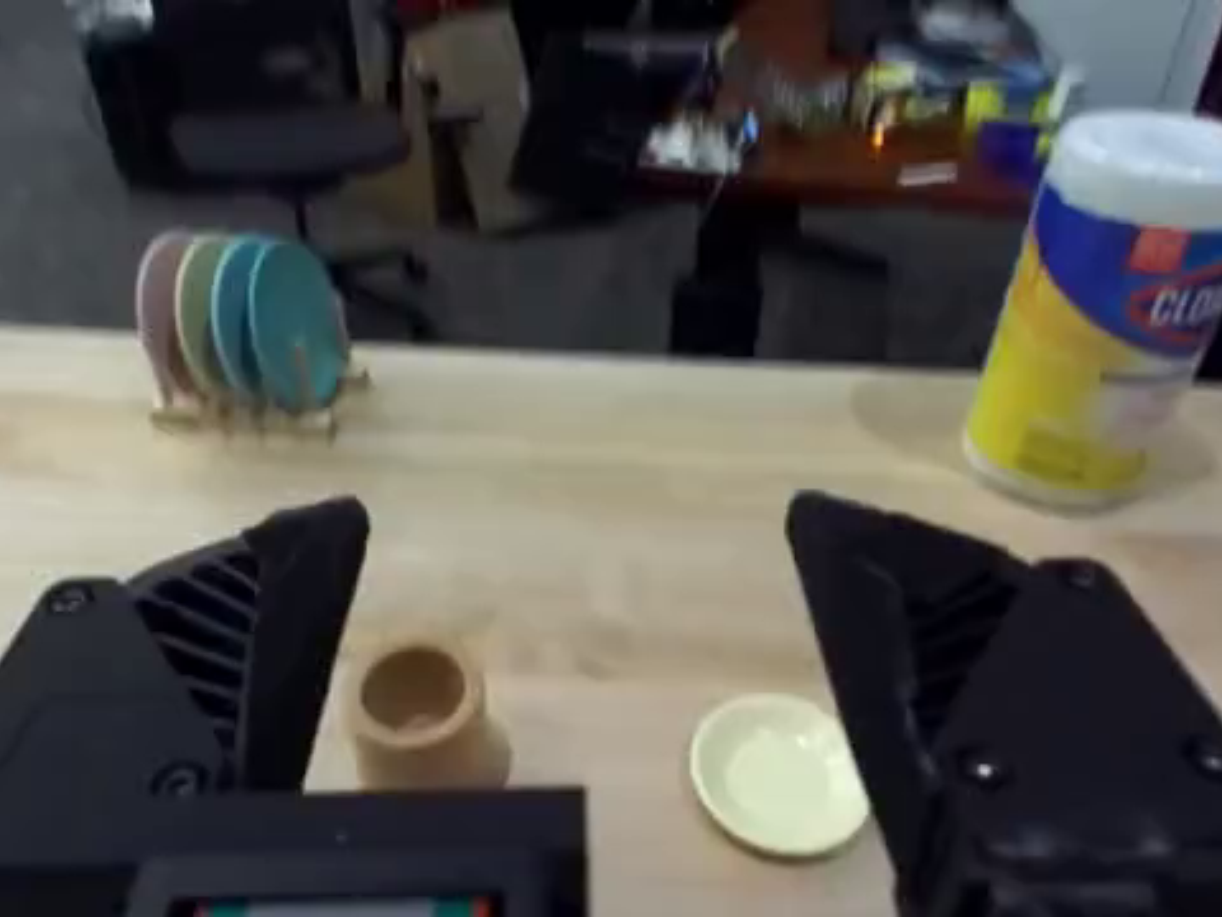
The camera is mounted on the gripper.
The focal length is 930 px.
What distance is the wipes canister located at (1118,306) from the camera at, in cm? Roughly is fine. around 49 cm
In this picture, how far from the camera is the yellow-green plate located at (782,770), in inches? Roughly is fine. around 16 in
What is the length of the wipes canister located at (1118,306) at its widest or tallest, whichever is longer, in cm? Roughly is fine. around 23 cm
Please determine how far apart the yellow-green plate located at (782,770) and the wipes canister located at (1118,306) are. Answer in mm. around 304 mm
